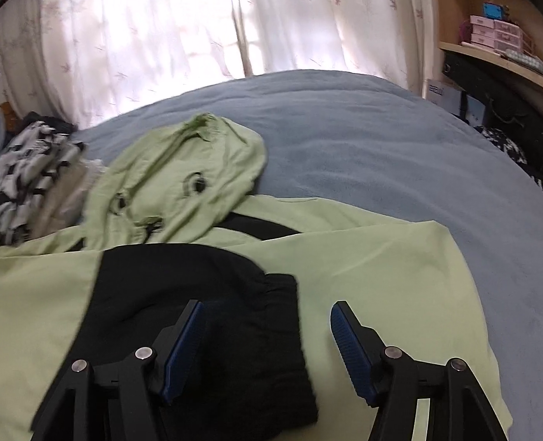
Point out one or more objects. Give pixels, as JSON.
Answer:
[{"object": "curtain", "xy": [180, 38]}, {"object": "black sleeve", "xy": [226, 329]}]

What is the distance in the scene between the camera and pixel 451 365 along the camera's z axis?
0.186ft

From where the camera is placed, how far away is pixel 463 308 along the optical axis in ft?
0.512

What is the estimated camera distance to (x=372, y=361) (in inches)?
2.64

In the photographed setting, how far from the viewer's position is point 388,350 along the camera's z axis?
70mm

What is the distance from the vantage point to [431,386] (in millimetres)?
52

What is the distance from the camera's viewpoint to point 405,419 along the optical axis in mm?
40

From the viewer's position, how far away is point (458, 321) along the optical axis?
149 mm

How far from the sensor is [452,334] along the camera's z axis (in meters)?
0.142
